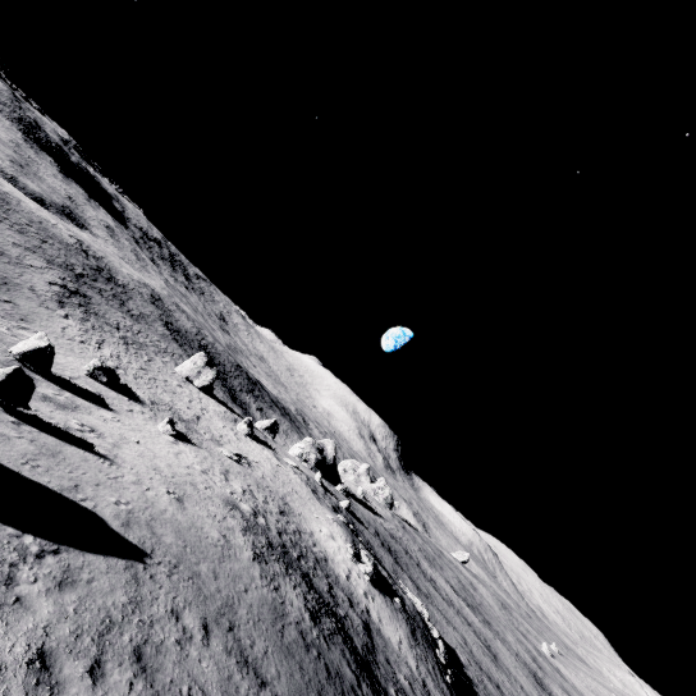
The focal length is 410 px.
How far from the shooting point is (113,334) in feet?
174

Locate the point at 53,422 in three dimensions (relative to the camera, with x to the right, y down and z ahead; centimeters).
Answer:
(-1274, 327, 1760)

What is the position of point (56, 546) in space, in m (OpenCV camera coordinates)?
(-7.15, 4.90, 9.97)

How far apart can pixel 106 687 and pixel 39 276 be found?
2138 inches

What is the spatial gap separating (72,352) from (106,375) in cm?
822

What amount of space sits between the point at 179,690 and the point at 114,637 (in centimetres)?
181

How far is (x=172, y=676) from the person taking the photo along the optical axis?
8.96 m

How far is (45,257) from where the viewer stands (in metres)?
55.7

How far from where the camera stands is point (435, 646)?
34.9 m

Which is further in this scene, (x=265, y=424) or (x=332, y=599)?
(x=265, y=424)

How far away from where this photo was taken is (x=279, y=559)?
21.3 meters

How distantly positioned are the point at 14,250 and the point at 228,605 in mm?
54316

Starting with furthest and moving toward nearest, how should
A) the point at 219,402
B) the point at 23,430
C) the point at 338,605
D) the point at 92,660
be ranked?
the point at 219,402 → the point at 338,605 → the point at 23,430 → the point at 92,660

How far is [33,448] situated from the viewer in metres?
13.7

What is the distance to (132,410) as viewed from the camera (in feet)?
104

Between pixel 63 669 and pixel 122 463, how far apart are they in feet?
37.9

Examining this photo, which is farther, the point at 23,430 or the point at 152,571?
the point at 23,430

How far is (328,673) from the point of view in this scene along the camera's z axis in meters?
14.7

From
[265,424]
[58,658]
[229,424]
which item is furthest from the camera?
[265,424]

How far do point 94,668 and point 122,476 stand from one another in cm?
970

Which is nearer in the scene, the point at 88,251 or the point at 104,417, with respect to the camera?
the point at 104,417

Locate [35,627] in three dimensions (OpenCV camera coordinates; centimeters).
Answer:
(-587, 526, 761)

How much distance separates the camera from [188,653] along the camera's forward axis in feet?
32.8
